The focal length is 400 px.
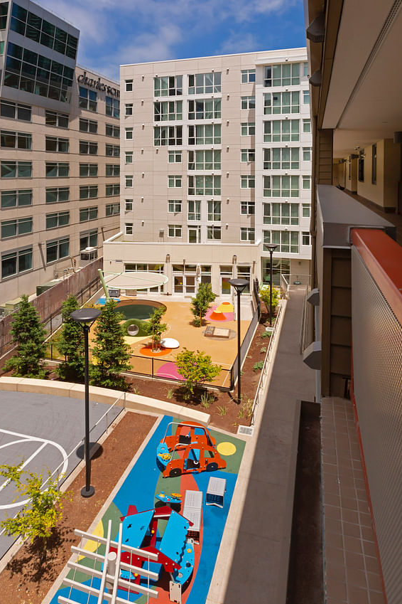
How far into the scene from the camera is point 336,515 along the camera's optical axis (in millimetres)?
3808

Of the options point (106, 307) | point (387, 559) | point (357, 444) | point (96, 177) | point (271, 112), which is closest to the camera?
point (387, 559)

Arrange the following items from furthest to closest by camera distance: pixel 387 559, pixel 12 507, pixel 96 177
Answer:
pixel 96 177
pixel 12 507
pixel 387 559

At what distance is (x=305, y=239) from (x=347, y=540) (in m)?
36.4

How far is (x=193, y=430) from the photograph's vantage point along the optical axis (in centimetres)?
1440

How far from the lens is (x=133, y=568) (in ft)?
28.6

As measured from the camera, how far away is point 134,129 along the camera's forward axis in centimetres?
4253

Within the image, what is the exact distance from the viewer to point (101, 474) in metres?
12.8

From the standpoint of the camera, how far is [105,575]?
26.1ft

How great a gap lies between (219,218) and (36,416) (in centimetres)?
2983

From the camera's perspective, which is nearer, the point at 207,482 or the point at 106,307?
the point at 207,482

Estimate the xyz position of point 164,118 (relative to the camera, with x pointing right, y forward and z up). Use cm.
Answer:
(-381, 4163, 1910)

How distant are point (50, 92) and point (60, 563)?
42190 mm

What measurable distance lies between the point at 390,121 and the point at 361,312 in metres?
10.7

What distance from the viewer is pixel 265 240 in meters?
39.5

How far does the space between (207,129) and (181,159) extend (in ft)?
13.2

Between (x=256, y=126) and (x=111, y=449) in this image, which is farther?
(x=256, y=126)

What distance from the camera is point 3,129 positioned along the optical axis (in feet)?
113

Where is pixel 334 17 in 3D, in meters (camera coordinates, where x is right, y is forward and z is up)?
(1.54, 4.61, 3.29)

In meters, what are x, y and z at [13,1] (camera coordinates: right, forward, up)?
(-14.99, 32.00, 24.07)

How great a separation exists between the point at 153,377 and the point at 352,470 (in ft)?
52.6

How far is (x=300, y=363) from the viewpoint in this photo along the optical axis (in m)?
21.4

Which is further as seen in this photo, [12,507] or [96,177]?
[96,177]
